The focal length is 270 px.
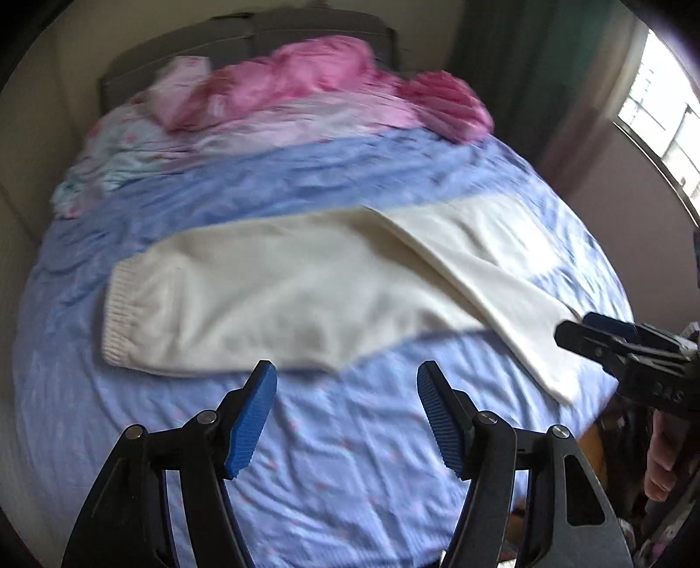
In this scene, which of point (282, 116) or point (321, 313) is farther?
point (282, 116)

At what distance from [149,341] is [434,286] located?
430 millimetres

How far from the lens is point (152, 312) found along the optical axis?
0.31 metres

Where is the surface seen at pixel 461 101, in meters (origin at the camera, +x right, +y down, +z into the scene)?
(0.352, -0.594, 0.600)

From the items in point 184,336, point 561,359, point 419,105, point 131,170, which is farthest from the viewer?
point 419,105

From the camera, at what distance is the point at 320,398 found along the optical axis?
1.060 ft

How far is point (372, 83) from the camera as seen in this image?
695mm

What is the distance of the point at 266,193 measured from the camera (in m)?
0.44

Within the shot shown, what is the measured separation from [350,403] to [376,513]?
6.31 inches

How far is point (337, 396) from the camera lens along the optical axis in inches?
12.89

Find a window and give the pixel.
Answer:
(660, 117)

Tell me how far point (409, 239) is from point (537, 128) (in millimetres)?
1635

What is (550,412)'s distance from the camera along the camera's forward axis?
1.109 feet

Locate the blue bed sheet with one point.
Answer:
(341, 459)

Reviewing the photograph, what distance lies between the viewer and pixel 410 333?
14.33 inches

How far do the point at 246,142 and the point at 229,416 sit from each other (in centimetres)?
58.8

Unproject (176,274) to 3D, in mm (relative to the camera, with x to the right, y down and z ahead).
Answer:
(-258, -34, 349)

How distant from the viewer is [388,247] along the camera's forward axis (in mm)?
431

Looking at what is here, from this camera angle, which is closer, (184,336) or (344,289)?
(184,336)
